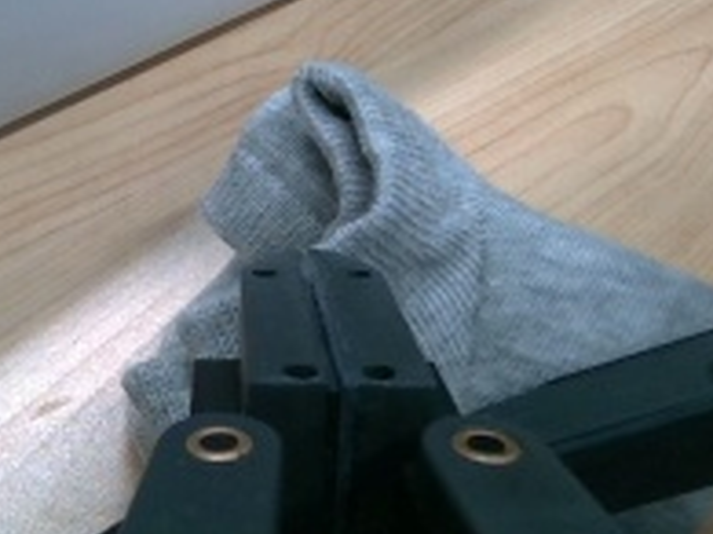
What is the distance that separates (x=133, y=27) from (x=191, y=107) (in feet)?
0.070

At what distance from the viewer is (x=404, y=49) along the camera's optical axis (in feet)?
0.682

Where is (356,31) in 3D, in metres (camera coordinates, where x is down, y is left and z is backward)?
(-0.061, 0.001, -0.207)

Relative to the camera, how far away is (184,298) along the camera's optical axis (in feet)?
0.462

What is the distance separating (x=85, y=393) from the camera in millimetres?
124

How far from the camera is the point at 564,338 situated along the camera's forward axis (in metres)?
0.113

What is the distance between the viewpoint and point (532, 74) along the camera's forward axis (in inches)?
8.45

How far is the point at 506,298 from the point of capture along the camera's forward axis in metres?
0.113

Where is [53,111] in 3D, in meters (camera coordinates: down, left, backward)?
(-0.033, 0.065, -0.161)

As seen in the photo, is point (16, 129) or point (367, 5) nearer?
point (16, 129)

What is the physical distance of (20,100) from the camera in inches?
5.87

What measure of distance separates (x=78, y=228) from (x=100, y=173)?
15 mm

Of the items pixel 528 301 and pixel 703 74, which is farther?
pixel 703 74

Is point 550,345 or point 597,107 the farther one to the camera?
point 597,107

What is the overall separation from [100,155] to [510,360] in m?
0.094

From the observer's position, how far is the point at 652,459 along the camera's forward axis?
9.2 cm

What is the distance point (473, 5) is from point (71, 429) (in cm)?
16.7

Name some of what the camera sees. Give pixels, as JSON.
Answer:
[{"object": "small grey knitted sock", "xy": [473, 265]}]
